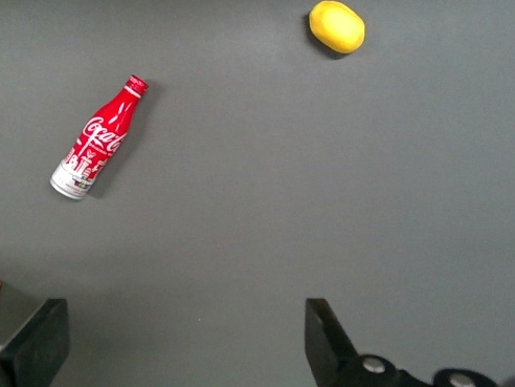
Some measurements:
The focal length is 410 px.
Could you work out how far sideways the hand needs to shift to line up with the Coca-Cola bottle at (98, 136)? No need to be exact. 141mm to the left.
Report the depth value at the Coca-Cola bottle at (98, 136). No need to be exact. Approx. 550mm.
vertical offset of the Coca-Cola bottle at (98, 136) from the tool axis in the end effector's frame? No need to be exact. 44mm up.
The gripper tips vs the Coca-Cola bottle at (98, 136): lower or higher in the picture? Lower.
